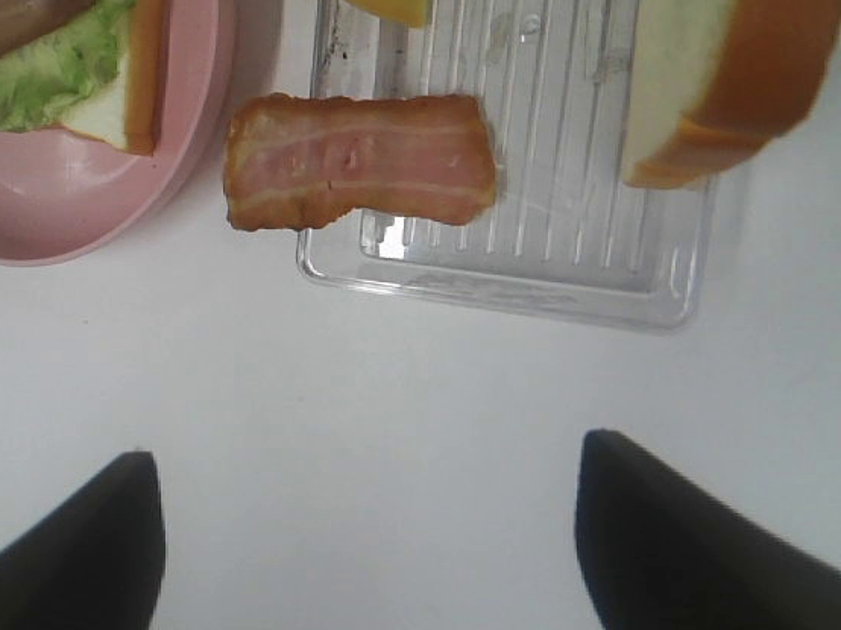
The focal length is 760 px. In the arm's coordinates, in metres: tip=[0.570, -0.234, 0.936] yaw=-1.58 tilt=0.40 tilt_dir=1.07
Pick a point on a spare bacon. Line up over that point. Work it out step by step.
Spare bacon: pixel (359, 161)
Spot straight below the gripper: (515, 297)
Error right in the image ≈ -0.058 m
Error up in the image ≈ 0.051 m
Image right, in the arm's axes = (cos(yaw), sin(yaw)) = (cos(-1.58), sin(-1.58)) = (-0.009, -1.000)
Image up, in the arm's axes = (-sin(yaw), cos(yaw)) = (1.000, -0.009)
Move = error right × image right + error up × image up = -0.058 × (-0.009, -1.000) + 0.051 × (1.000, -0.009) = (0.052, 0.058) m
New position = tip + move = (0.570, -0.234) + (0.052, 0.058) = (0.622, -0.176) m
Length of the move = √(0.052² + 0.058²) = 0.078 m
Lined up before the move (within 0.02 m)? 0.078 ≥ 0.02, so no
